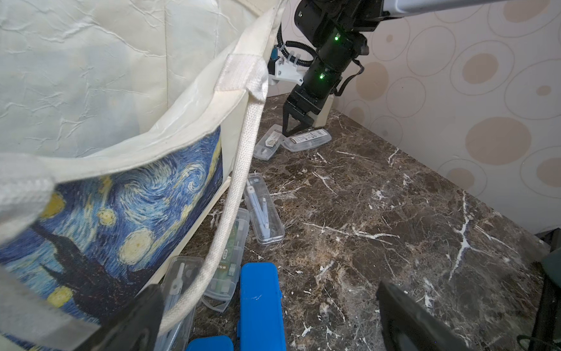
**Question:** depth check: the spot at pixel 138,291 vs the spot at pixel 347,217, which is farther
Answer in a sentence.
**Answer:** The spot at pixel 347,217 is the farther one.

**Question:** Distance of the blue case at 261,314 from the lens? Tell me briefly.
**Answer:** 25.0 centimetres, roughly.

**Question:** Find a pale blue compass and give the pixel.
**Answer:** I can't tell, because I don't see any pale blue compass.

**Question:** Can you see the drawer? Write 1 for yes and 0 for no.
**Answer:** 0

